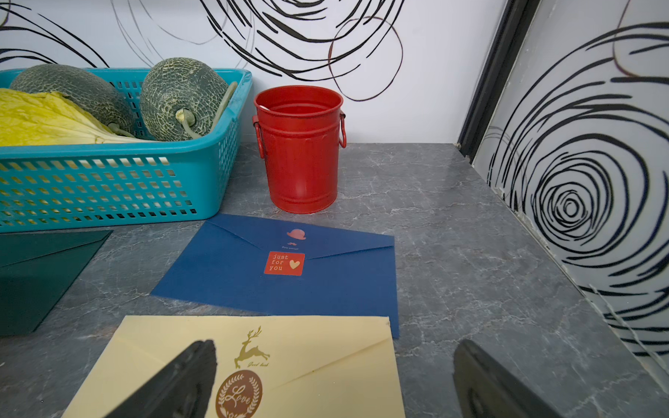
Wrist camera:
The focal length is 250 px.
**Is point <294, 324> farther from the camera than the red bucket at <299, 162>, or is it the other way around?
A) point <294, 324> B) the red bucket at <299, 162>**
B)

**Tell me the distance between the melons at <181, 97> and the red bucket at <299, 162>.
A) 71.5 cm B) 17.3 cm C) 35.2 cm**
B)

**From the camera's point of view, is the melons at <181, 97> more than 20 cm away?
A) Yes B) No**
A)

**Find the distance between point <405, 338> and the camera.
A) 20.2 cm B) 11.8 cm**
A)

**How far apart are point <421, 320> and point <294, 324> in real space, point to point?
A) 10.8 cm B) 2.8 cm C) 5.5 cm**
A)

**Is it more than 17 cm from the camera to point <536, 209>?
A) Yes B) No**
A)

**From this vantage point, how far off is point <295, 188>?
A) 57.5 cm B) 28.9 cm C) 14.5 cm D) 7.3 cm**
B)

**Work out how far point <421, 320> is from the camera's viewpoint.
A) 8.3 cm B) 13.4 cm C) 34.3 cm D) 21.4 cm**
D)

